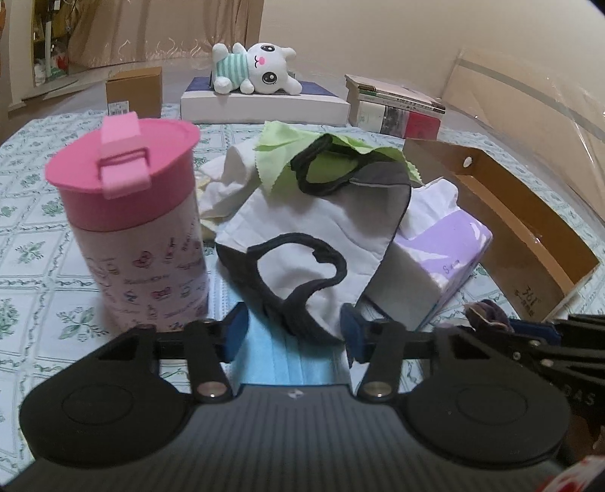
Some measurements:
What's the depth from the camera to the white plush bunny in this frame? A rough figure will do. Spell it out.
forty-eight centimetres
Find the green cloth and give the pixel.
(287,144)
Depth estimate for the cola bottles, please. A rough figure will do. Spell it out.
not in this picture
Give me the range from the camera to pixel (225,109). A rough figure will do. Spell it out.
fifty centimetres
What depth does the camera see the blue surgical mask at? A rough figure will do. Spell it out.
seventeen centimetres
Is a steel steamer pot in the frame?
no
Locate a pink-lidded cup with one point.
(132,227)
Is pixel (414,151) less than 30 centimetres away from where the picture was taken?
no
